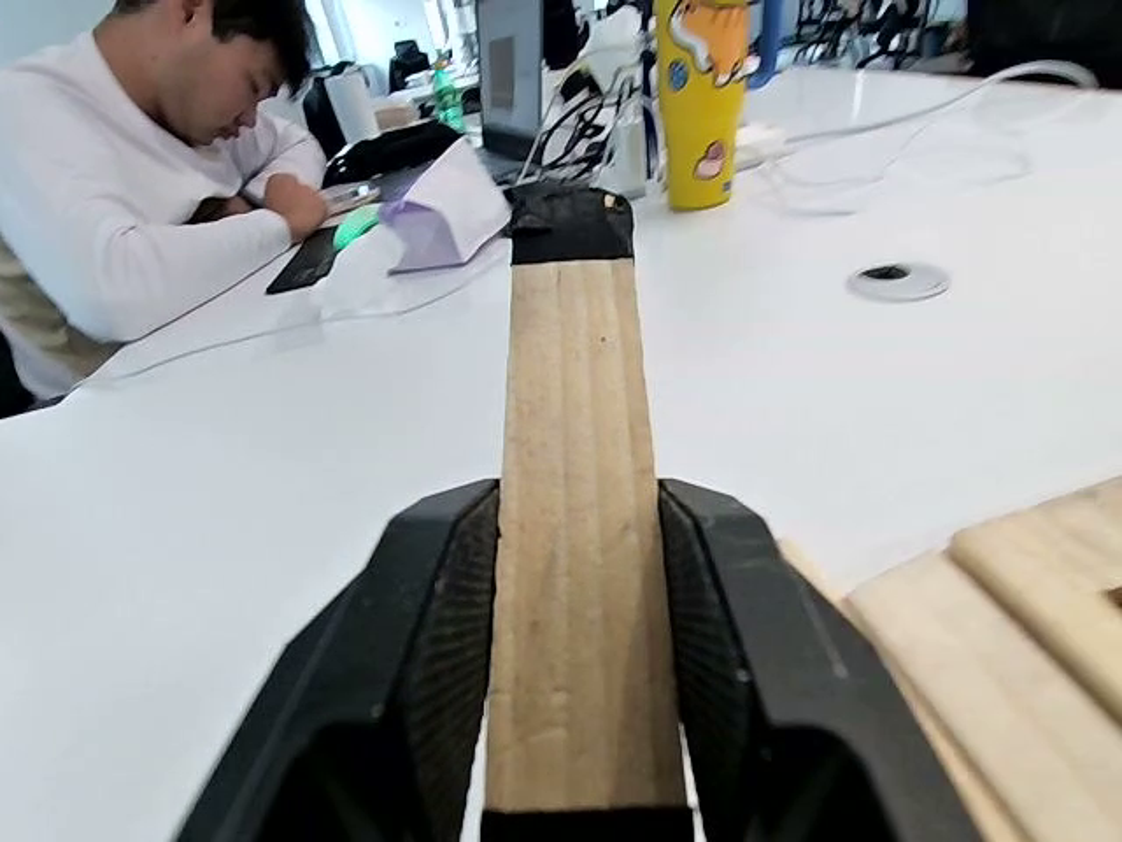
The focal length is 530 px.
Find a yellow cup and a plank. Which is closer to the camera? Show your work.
Yellow cup: pixel (703, 34), depth ≈ 46.2 cm
Plank: pixel (582, 732), depth ≈ 7.5 cm
Depths: 7.5 < 46.2
Closer: plank
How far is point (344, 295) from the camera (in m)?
0.479
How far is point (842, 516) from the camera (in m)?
0.212
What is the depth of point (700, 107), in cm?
49.9
